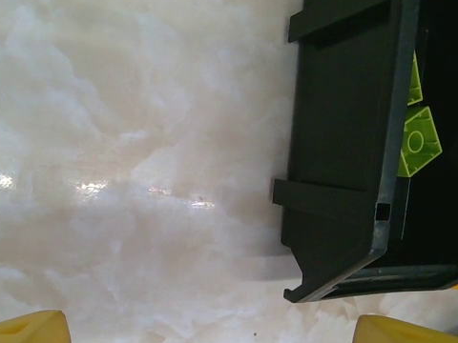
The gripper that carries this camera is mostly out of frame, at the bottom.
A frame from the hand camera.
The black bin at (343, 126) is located 12 centimetres from the end effector's fingertips.
